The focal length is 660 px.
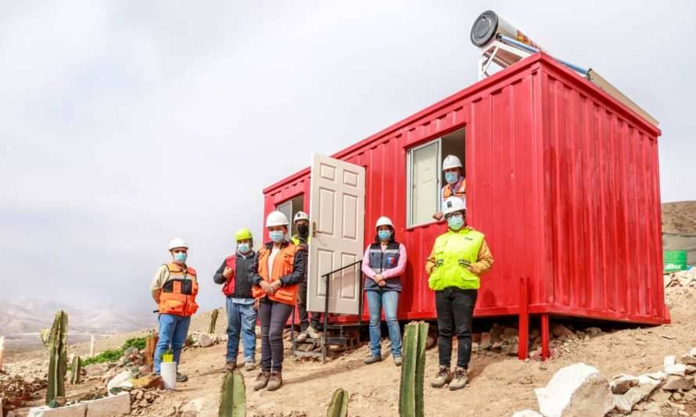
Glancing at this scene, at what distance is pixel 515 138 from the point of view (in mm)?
7625

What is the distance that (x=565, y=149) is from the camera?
761 cm

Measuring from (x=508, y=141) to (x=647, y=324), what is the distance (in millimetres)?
3283

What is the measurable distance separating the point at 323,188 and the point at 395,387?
3.47 metres

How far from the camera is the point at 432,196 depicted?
8852 mm

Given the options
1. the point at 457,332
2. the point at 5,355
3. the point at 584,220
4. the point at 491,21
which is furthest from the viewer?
the point at 5,355

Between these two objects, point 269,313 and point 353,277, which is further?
point 353,277

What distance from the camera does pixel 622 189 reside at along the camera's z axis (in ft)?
28.3

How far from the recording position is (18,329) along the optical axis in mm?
51562

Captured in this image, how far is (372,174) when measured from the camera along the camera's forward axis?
10.0 metres

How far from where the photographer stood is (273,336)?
23.0 ft

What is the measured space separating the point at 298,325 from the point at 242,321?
2976 mm

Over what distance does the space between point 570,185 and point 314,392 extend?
146 inches

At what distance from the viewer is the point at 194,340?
43.4ft

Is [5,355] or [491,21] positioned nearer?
[491,21]

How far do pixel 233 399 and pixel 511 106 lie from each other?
479 cm

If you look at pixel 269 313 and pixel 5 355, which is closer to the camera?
pixel 269 313

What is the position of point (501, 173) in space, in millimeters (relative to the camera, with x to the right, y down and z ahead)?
(1807, -414, 7738)

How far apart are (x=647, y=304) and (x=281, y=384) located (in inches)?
197

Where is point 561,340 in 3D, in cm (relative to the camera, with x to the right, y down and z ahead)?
(238, 148, 736)

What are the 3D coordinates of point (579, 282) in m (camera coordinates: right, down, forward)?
(2.62, 0.84, 7.45)

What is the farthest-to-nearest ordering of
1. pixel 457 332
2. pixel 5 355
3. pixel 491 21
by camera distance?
pixel 5 355 > pixel 491 21 > pixel 457 332

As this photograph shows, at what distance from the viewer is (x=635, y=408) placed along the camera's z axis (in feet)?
17.5
